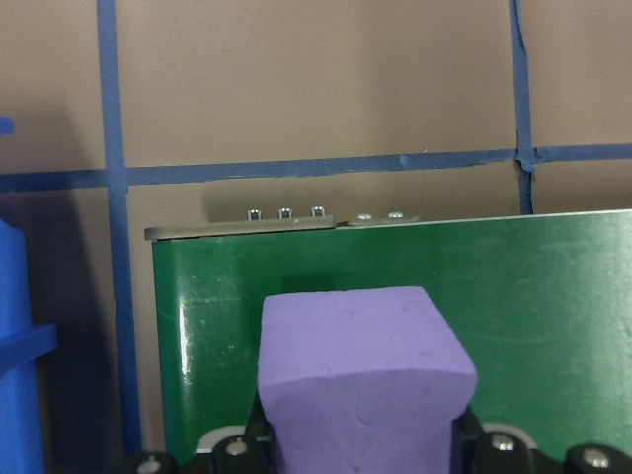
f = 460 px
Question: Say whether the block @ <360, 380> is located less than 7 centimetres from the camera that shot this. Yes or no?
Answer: no

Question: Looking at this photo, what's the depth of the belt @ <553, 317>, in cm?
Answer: 21.3

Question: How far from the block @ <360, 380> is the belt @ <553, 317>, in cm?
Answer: 13.8

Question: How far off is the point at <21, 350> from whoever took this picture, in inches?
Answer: 8.5

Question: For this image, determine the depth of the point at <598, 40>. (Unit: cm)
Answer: 28.8

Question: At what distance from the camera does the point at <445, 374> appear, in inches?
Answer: 4.6

